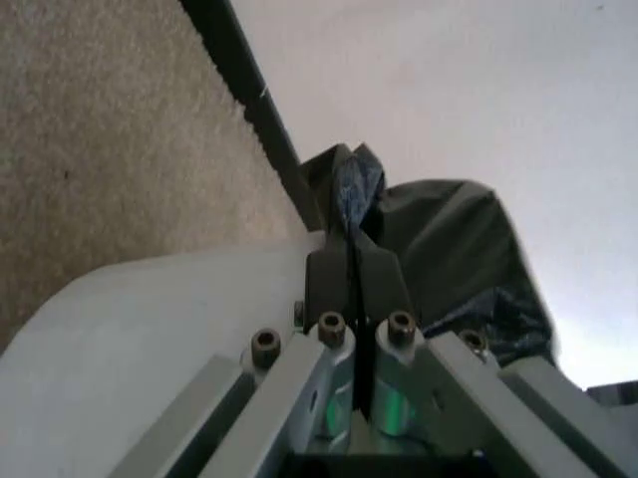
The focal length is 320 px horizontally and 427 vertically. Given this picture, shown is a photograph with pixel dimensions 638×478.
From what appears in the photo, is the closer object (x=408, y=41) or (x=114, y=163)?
(x=114, y=163)

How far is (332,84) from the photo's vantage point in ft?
1.451

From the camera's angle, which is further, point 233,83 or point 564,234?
point 564,234

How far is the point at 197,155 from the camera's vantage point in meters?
0.387

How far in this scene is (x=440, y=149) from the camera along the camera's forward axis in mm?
533

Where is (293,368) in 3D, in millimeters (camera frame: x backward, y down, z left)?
(-77, 22, 5)

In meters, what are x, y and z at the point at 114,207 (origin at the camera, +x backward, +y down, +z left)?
(-0.275, -0.023, 0.173)

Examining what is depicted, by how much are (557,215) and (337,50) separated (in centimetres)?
55.2

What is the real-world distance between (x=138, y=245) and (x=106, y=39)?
0.134 metres

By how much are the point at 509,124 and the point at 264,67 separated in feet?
1.187

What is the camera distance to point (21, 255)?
207mm

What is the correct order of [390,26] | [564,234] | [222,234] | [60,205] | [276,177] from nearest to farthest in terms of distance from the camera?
[60,205]
[390,26]
[222,234]
[276,177]
[564,234]

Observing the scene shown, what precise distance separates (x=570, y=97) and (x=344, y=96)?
0.303m

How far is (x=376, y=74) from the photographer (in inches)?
16.73

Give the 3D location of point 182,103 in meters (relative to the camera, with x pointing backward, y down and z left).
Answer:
(-0.362, -0.118, 0.150)

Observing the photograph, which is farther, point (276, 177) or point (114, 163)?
point (276, 177)

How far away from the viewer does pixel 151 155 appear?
316mm

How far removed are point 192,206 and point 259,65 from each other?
0.553 feet

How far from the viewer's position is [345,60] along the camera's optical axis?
41.0 cm

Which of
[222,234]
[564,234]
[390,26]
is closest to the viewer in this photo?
[390,26]

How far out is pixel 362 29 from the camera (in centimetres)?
37.5

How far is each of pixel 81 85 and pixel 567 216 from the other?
0.812m

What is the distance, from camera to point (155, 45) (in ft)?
1.055
